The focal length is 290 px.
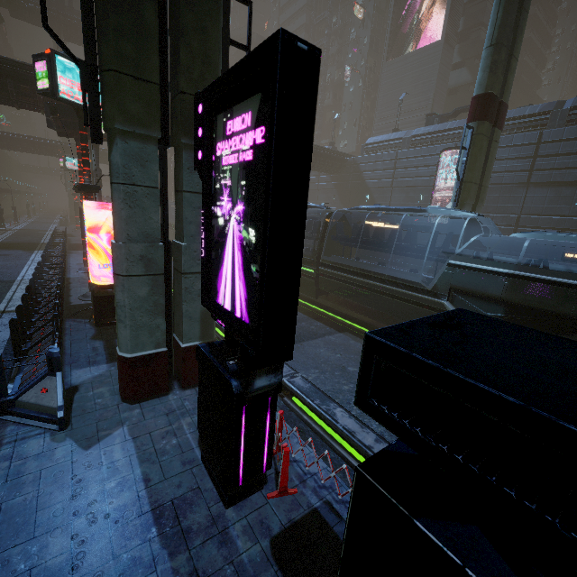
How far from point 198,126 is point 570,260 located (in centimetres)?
977

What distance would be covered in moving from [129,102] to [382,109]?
4828cm

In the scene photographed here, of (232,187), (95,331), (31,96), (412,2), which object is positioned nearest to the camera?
(232,187)

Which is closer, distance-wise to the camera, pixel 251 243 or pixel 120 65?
pixel 251 243

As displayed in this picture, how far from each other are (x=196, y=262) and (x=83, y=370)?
178 inches

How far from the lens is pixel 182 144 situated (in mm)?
5898

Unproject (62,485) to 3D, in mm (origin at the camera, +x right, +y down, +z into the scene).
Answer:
(-3596, 3137, 4594)

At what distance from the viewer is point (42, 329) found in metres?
8.66

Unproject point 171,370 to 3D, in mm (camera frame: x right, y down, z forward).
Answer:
(-2994, 2092, 7398)

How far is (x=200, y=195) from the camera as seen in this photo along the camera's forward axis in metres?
6.34

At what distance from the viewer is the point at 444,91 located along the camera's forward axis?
3862cm

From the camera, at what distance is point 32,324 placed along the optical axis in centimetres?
962

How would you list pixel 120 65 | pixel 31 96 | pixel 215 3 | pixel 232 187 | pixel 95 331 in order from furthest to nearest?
pixel 31 96 > pixel 95 331 > pixel 215 3 > pixel 120 65 > pixel 232 187

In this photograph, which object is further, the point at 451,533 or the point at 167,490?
the point at 167,490

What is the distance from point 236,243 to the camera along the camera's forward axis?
3.83m

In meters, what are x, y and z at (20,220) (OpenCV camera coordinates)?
(-45.06, -11.44, 48.47)

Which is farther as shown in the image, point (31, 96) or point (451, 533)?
point (31, 96)

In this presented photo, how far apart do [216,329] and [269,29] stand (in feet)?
303

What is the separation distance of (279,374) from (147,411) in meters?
4.24

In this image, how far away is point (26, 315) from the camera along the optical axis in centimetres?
948

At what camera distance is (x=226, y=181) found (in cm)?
392

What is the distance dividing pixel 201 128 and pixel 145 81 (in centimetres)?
218

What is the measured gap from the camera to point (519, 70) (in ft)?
135
